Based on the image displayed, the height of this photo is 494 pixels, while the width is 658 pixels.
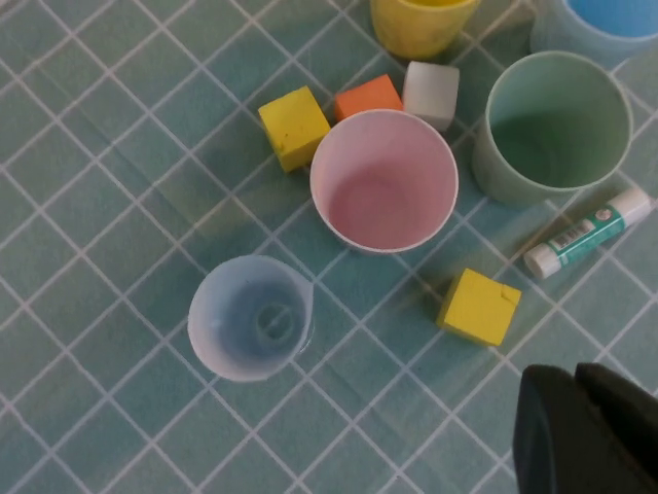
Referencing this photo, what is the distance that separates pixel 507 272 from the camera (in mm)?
400

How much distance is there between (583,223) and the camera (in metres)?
0.390

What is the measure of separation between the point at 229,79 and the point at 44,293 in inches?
7.27

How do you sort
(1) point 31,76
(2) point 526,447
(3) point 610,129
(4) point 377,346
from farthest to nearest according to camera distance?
(1) point 31,76 → (4) point 377,346 → (3) point 610,129 → (2) point 526,447

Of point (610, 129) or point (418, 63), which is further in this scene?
point (418, 63)

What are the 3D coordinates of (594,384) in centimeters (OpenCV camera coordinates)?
(4.4, 2.2, 10.4)

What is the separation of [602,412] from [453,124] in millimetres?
342

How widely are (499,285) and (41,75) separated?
33.1 cm

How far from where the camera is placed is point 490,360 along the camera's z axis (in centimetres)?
39.0

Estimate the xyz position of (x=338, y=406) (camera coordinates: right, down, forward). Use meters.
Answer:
(0.005, 0.094, 0.387)

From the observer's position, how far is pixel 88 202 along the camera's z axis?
411 millimetres

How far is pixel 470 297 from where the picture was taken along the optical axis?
1.187ft

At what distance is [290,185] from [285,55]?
0.093m

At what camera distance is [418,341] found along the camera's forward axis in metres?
0.393

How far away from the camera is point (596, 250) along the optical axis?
1.317ft

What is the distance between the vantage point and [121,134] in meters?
0.419

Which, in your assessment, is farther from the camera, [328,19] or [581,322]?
[328,19]

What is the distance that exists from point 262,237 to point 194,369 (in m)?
0.094

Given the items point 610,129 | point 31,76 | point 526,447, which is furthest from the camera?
point 31,76

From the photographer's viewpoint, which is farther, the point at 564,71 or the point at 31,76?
the point at 31,76

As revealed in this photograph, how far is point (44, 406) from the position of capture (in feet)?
1.278

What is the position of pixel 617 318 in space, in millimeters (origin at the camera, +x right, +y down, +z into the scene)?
(179, 40, 394)

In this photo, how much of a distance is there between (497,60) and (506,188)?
0.368 feet
